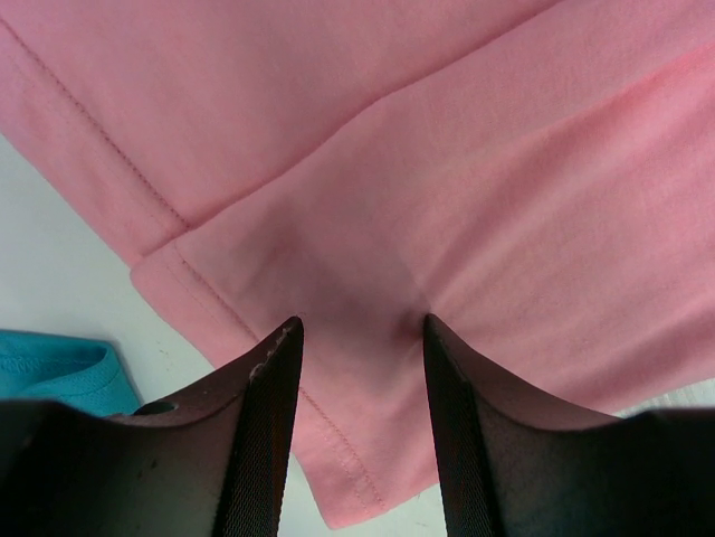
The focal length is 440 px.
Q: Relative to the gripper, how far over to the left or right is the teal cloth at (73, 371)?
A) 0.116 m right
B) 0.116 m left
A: B) 0.116 m left
